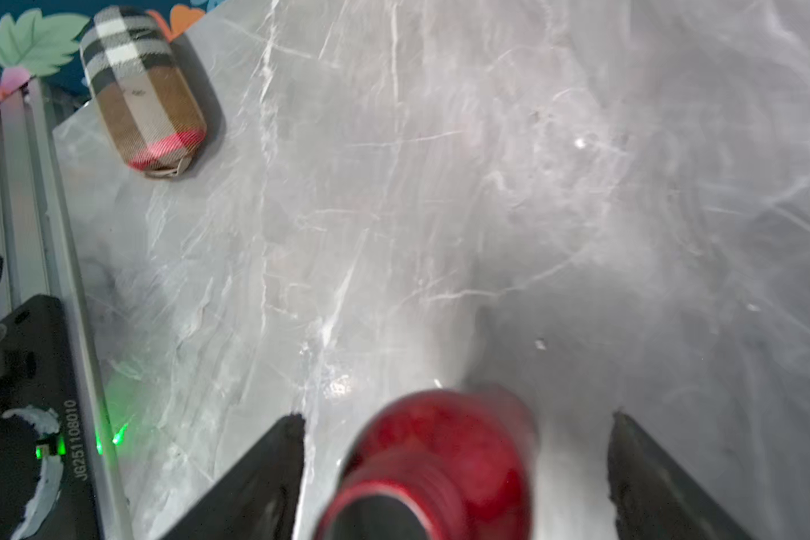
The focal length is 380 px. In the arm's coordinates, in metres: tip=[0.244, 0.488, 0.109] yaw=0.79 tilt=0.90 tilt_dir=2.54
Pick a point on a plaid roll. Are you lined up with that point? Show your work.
Plaid roll: pixel (153, 117)
Spot straight below the gripper: (486, 422)
Offset right in the image ≈ -0.206 m
Offset up in the image ≈ 0.164 m
Image right, in the arm's axes = (cos(yaw), sin(yaw)) = (cos(0.79), sin(0.79)) = (0.704, 0.710)
Image up, in the arm's axes = (-sin(yaw), cos(yaw)) = (-0.710, 0.704)
Move = offset right × image right + offset up × image up = -0.206 × (0.704, 0.710) + 0.164 × (-0.710, 0.704) = (-0.261, -0.031) m
New position = tip + move = (0.244, 0.488) + (-0.261, -0.031) = (-0.017, 0.457) m
Length of the move = √((-0.261)² + (-0.031)²) = 0.263 m
Lined up (within 0.02 m)? 0.263 ≥ 0.02, so no
